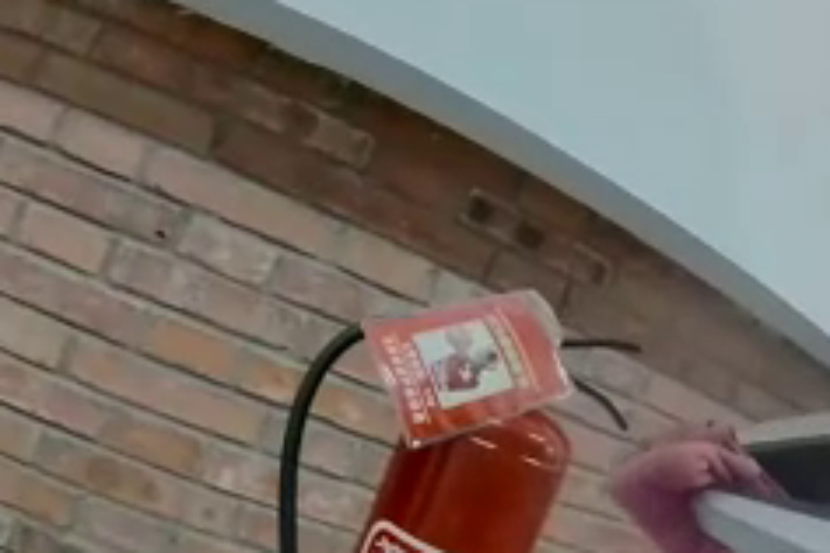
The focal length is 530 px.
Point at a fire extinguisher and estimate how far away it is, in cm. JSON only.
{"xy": [457, 516], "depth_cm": 34.6}
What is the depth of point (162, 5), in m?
0.545
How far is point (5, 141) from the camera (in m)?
0.510
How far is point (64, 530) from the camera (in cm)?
55.1
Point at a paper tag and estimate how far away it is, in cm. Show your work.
Position in the image: (464, 369)
Opposite edges: (454, 309), (492, 421)
Span in pixels = √((492 - 454)² + (421 - 309)²) = 118 px
Physical span ≈ 8.5 cm
Distance from the camera = focal length · physical span / span in pixels = 530 · 8.5 / 118 = 38.2 cm
